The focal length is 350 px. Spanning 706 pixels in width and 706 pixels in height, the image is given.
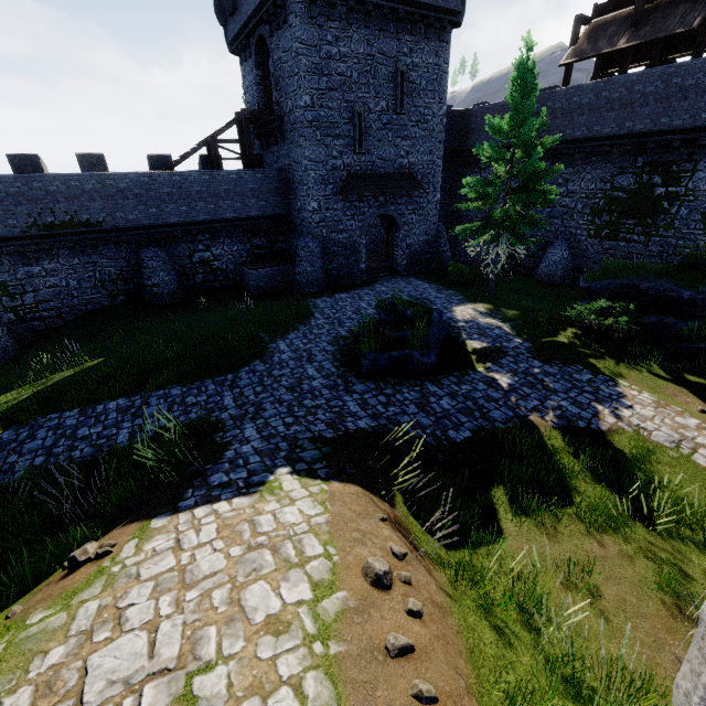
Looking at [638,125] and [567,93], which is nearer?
[638,125]

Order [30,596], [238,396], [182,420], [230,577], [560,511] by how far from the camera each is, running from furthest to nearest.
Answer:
[238,396] > [182,420] > [560,511] > [30,596] > [230,577]

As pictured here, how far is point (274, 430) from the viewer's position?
804cm

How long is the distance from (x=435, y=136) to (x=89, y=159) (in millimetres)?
20478

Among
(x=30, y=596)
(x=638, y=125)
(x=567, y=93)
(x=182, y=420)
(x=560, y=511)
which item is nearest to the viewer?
(x=30, y=596)

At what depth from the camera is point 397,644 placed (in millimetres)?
2879

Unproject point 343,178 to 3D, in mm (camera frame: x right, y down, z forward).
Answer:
(-541, -10092, 20375)

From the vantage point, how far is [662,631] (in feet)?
15.9

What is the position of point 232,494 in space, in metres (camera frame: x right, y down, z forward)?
(-1.79, 2.11, 5.24)

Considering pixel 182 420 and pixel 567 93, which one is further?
pixel 567 93

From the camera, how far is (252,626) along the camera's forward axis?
300cm

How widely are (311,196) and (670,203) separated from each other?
59.6 feet

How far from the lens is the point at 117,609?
10.7 ft

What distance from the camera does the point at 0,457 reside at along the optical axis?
8.86 m

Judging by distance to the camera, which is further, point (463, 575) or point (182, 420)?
point (182, 420)

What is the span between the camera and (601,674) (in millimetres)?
4164

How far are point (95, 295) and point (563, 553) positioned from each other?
23187 millimetres

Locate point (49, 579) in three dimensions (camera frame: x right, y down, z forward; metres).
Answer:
(-3.78, 2.82, 4.39)

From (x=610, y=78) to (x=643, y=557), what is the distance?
73.3ft

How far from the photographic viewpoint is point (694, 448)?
8594 mm

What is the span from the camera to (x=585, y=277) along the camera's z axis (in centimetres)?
1664

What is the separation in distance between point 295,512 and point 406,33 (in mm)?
24522

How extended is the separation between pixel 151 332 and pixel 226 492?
13.8 metres
